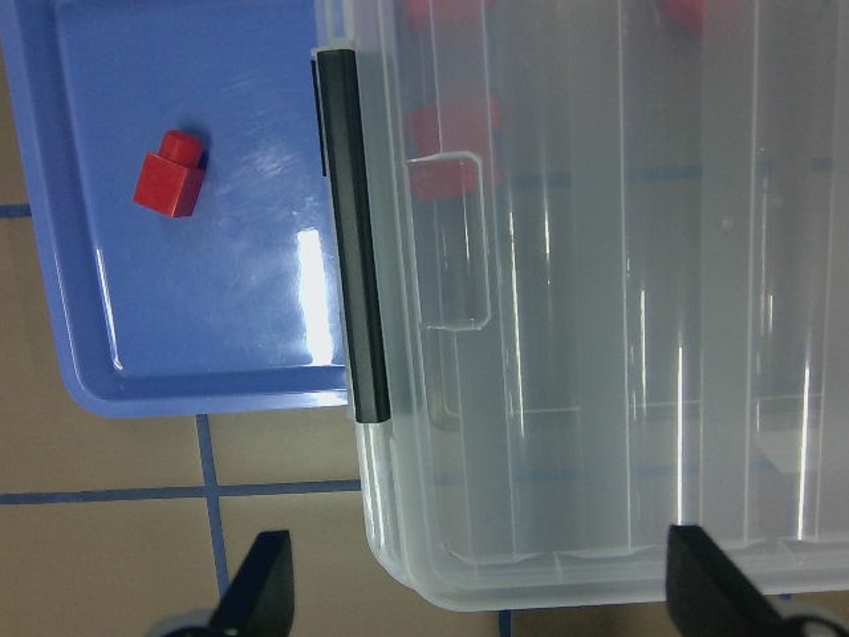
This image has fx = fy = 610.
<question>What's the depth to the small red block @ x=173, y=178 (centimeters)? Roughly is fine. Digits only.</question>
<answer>44</answer>
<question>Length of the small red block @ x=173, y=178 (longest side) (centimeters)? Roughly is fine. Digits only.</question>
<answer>6</answer>
